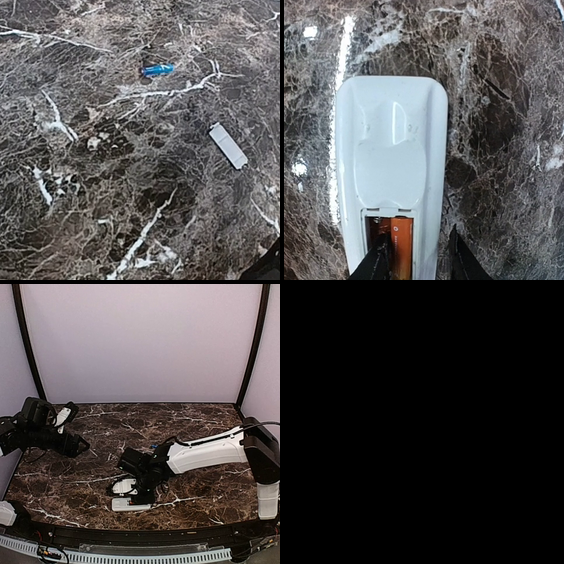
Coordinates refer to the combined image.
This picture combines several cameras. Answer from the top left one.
farther target (the blue battery at (157, 69), pixel (269, 261)): blue battery at (157, 69)
lens-to-pixel (221, 79) distance (centimeters): 44.5
camera depth of the small white battery cover at (229, 144) (centimeters): 39.3
closer: pixel (105, 11) or pixel (40, 72): pixel (40, 72)
pixel (164, 155) z distance from camera (centimeters): 35.9
camera distance pixel (119, 96) minus pixel (200, 279) (centimeters): 7.0
